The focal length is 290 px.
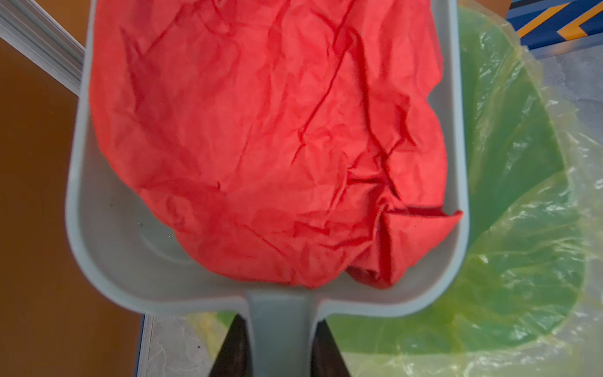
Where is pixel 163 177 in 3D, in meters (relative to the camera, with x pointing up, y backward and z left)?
(0.003, -0.078, 0.039)

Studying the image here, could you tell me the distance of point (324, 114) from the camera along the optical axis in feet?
0.285

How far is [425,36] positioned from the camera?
0.087 m

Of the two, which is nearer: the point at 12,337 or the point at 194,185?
the point at 194,185

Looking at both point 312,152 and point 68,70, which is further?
point 68,70

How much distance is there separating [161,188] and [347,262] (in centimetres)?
5.4

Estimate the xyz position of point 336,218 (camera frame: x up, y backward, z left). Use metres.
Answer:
(-0.008, -0.085, -0.009)

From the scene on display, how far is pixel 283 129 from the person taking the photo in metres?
0.086

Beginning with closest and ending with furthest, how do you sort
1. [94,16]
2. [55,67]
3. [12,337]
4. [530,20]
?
[94,16], [12,337], [55,67], [530,20]

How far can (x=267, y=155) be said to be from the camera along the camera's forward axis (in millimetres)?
85

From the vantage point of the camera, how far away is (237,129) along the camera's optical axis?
0.084m

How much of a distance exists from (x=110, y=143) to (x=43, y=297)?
1.272 ft

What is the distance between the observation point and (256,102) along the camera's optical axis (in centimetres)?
8.5

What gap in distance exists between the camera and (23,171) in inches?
12.67

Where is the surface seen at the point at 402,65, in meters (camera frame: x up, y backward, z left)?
(0.033, -0.082, -0.028)

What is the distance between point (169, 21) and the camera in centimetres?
7.5

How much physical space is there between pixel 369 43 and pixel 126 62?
6.8cm

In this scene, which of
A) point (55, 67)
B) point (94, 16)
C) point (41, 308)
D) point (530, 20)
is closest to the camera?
point (94, 16)

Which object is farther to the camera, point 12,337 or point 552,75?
point 552,75

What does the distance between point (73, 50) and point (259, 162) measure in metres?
0.454

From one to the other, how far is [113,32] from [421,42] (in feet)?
0.286

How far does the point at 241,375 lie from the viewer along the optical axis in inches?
2.72

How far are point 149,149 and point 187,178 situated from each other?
1.2 centimetres
